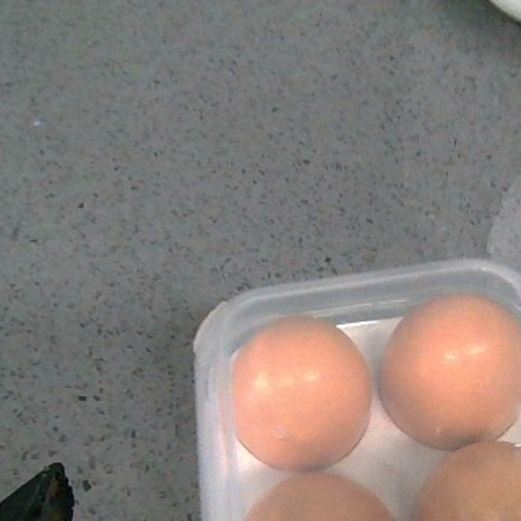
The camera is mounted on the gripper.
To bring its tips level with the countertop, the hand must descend 10.6 centimeters.
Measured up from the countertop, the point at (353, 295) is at 6.1 centimeters.
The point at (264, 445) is 5.3 centimeters above the countertop.
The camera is 20.5 centimeters above the countertop.
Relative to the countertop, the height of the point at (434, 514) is 5.1 centimeters.
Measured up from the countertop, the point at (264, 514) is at 5.6 centimeters.
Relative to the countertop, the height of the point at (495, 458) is 5.5 centimeters.
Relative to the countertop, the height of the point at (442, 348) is 5.8 centimeters.
